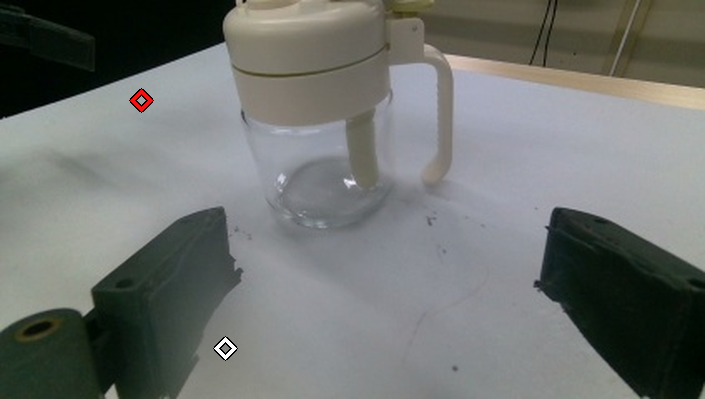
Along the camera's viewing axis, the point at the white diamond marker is 6 inches out.
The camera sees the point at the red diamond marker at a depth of 16 inches.
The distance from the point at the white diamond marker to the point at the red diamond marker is 14 inches.
